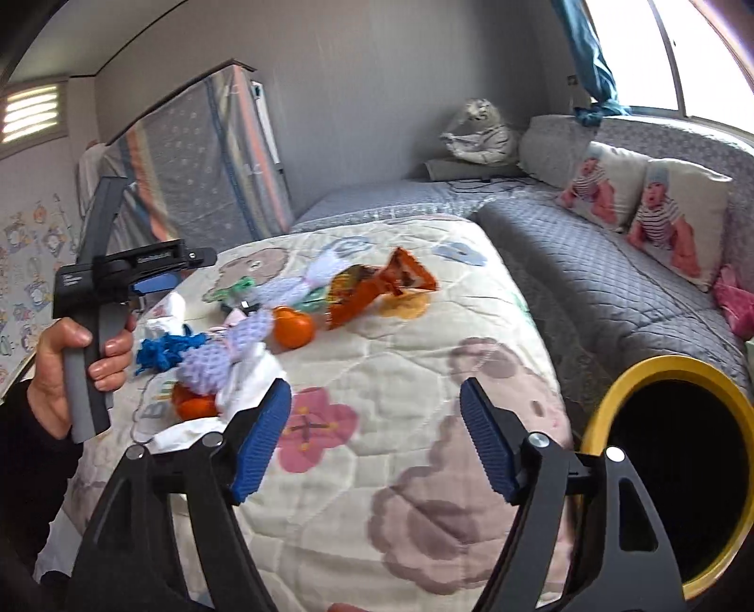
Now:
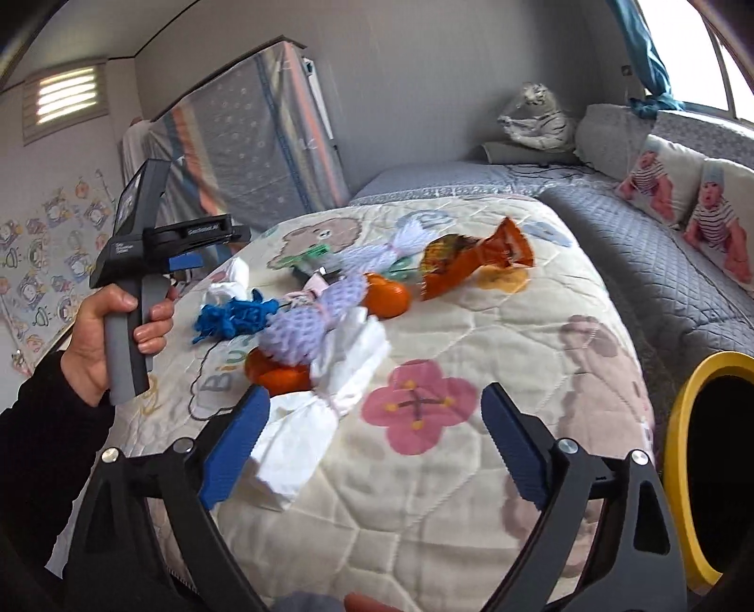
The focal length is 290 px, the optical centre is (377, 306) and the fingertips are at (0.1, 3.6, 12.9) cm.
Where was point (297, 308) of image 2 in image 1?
[206, 345]
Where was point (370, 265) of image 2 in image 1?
[282, 298]
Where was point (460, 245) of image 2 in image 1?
[361, 275]
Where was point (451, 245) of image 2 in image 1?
[355, 275]
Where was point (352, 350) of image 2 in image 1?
[248, 382]
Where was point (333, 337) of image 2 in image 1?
[237, 369]
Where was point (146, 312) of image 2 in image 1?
[102, 346]
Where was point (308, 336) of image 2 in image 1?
[214, 369]
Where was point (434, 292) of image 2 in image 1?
[339, 321]
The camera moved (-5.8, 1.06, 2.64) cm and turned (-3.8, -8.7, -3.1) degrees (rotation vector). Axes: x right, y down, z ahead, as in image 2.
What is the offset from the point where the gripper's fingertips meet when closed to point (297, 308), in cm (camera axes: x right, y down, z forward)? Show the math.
Same point in image 1: (206, 345)
Lens distortion: too large to triangulate
Depth ≈ 23.8 cm
Right of the camera = (x - centre x) * depth / focal length = (297 - 377) * 23.8 / 290 = -6.6 cm
Down from the camera = (y - centre y) * depth / focal length = (308 - 306) * 23.8 / 290 = 0.2 cm
Offset = (right, down, depth) - fingertips = (-6.6, 0.2, 23.8) - (0.1, 3.6, 12.9) = (-6.7, -3.4, 10.9) cm
If I closed now, would that point be between the fingertips? no
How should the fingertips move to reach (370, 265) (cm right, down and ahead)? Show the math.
Same point in image 1: (282, 298)
Lens distortion: too large to triangulate
Depth ≈ 35.8 cm
Right of the camera = (x - centre x) * depth / focal length = (370 - 377) * 35.8 / 290 = -0.9 cm
Down from the camera = (y - centre y) * depth / focal length = (265 - 306) * 35.8 / 290 = -5.1 cm
Offset = (right, down, depth) - fingertips = (-0.9, -5.1, 35.8) - (0.1, 3.6, 12.9) = (-1.0, -8.7, 22.9) cm
If I closed now, would that point be between the fingertips? no
